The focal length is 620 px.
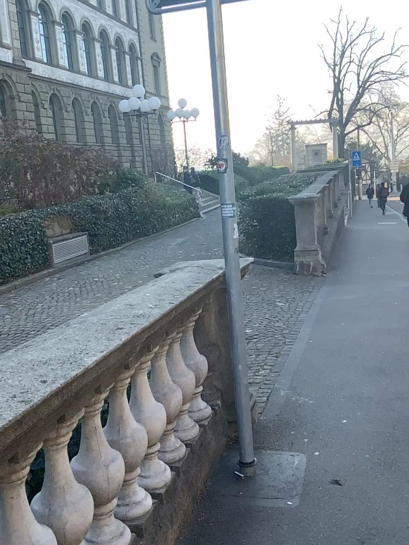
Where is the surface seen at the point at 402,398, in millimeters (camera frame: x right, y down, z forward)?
(1398, 885, 4365)

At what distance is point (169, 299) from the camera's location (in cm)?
265

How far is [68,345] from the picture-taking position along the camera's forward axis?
1.92 m

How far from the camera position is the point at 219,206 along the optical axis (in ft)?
9.96

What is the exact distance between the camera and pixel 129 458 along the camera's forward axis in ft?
8.07

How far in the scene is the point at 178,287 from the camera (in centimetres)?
283

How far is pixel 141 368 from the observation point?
254 centimetres

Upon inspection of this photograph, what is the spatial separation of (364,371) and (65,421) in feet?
12.0

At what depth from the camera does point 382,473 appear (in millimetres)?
3284

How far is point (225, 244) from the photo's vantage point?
3147mm

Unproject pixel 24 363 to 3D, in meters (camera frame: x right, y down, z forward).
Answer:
(-0.51, 0.25, 1.76)

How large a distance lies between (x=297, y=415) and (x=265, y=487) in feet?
3.39

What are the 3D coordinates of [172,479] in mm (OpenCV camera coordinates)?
(-146, 960, 2913)

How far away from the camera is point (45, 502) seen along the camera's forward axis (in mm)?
1903
